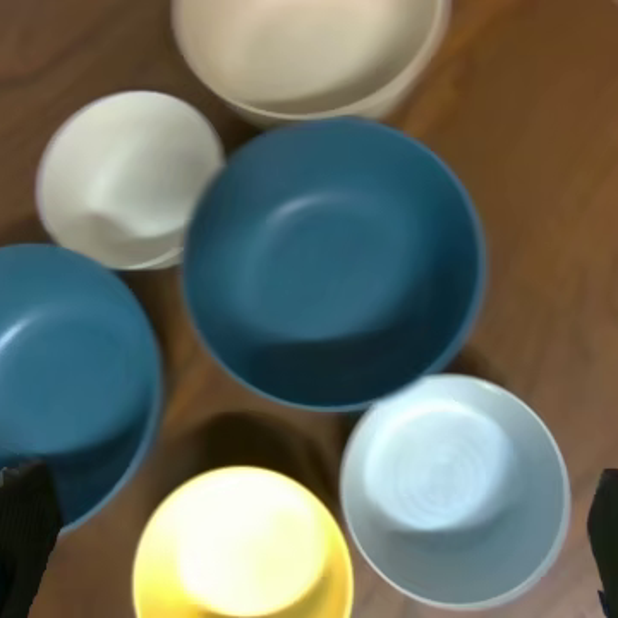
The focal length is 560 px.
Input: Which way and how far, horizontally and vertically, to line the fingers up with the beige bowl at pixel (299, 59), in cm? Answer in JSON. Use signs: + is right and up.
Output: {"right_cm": -1.5, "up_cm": 6.7}
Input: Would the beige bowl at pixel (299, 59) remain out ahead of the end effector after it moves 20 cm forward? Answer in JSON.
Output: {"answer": true}
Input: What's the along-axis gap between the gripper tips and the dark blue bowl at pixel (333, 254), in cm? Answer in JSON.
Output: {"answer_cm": 28.1}
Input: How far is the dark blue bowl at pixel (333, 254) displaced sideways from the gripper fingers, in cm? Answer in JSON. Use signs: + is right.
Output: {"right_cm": 1.0}
